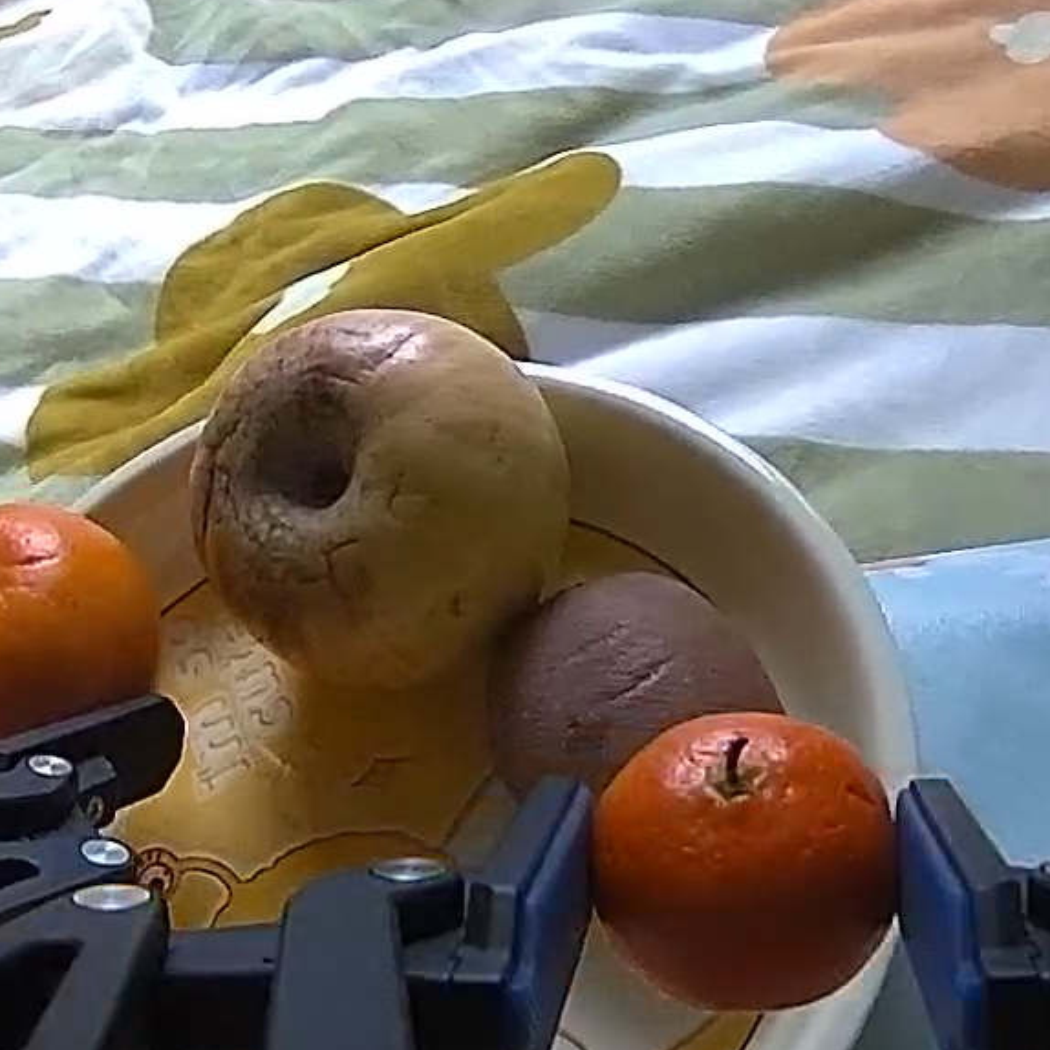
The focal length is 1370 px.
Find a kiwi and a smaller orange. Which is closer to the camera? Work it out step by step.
Kiwi: at (637, 690), depth ≈ 22.3 cm
Smaller orange: at (747, 858), depth ≈ 12.3 cm
Depths: 12.3 < 22.3
Answer: smaller orange
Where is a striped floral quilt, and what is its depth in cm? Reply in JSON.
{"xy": [719, 59], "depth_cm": 72.5}
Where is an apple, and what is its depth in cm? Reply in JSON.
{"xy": [381, 498], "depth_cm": 22.7}
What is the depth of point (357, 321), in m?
0.241
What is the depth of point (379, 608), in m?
0.229
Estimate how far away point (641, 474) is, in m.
0.268
